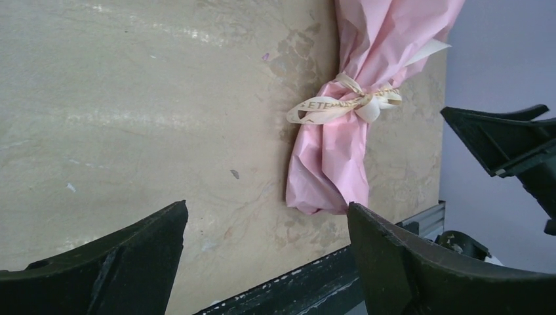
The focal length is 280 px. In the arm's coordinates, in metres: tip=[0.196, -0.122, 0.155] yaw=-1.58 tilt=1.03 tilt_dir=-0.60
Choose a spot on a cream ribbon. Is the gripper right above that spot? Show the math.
Cream ribbon: pixel (323, 108)
Going straight down, the gripper lands at: (162, 179)
Error right in the image ≈ 0.169 m
Error up in the image ≈ 0.076 m
Image right, in the arm's axes = (cos(yaw), sin(yaw)) = (cos(-1.58), sin(-1.58)) = (-0.009, -1.000)
Image up, in the arm's axes = (-sin(yaw), cos(yaw)) = (1.000, -0.009)
Move = error right × image right + error up × image up = 0.169 × (-0.009, -1.000) + 0.076 × (1.000, -0.009) = (0.074, -0.170) m
Goal = tip + move = (0.196, -0.122) + (0.074, -0.170) = (0.270, -0.292) m
Distance to move = √(0.074² + (-0.170)²) = 0.185 m
Lined up (within 0.02 m)? 0.185 ≥ 0.02, so no
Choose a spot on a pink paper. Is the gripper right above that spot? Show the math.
Pink paper: pixel (387, 27)
Going straight down, the gripper lands at: (162, 179)
Error right in the image ≈ 0.244 m
Error up in the image ≈ 0.180 m
Image right, in the arm's axes = (cos(yaw), sin(yaw)) = (cos(-1.58), sin(-1.58)) = (-0.009, -1.000)
Image up, in the arm's axes = (-sin(yaw), cos(yaw)) = (1.000, -0.009)
Move = error right × image right + error up × image up = 0.244 × (-0.009, -1.000) + 0.180 × (1.000, -0.009) = (0.178, -0.246) m
Goal = tip + move = (0.196, -0.122) + (0.178, -0.246) = (0.374, -0.368) m
Distance to move = √(0.178² + (-0.246)²) = 0.304 m
Lined up (within 0.02 m)? 0.304 ≥ 0.02, so no
